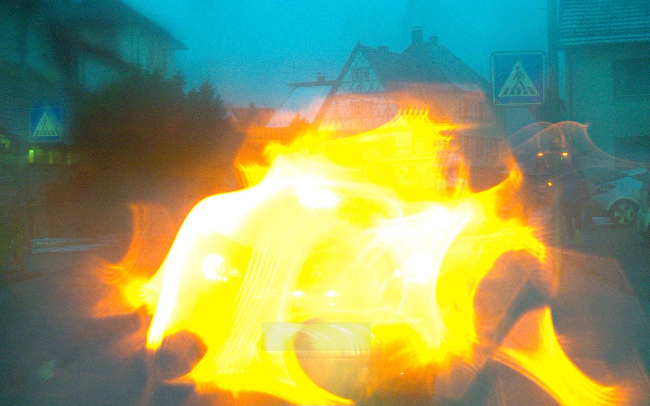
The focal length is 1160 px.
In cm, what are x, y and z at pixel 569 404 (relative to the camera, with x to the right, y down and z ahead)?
(170, 141, 797)

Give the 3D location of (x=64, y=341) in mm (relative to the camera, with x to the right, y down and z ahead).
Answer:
(-5734, 3148, 25768)

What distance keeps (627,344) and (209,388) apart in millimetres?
4400

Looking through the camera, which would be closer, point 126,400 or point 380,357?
point 380,357

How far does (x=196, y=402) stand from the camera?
7165mm

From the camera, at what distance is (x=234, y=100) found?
121 ft

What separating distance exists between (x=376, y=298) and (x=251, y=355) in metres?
0.85

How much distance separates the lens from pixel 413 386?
23.7 feet

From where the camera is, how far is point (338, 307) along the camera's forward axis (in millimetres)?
7219

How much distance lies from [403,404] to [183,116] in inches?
1095

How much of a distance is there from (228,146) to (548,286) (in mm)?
21848

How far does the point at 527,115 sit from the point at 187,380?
10707 mm

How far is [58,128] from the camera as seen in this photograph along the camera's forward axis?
84.2ft

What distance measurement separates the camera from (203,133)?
114ft

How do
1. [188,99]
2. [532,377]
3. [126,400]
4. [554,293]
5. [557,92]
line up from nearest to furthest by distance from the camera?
[126,400], [532,377], [554,293], [557,92], [188,99]

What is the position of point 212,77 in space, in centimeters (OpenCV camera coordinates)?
(-340, -370, 3562)

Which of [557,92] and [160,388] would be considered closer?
[160,388]

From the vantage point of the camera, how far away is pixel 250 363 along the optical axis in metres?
7.20

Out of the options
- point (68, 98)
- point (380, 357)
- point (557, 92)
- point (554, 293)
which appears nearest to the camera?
point (380, 357)

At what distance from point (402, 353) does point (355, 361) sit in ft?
0.97

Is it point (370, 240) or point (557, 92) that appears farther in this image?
point (557, 92)

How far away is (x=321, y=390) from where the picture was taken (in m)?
7.15

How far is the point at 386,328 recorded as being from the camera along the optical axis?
718 centimetres
